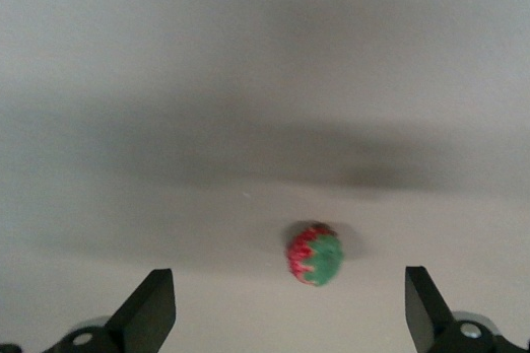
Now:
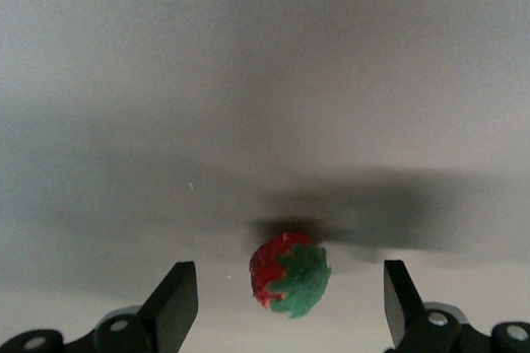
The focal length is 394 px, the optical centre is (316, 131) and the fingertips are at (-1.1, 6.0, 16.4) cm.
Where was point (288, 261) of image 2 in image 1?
[314, 246]
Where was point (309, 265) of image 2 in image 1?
[330, 248]
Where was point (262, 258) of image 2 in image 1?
[294, 244]
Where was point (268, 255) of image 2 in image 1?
[299, 242]
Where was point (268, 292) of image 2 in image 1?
[298, 268]
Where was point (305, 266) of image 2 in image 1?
[327, 249]
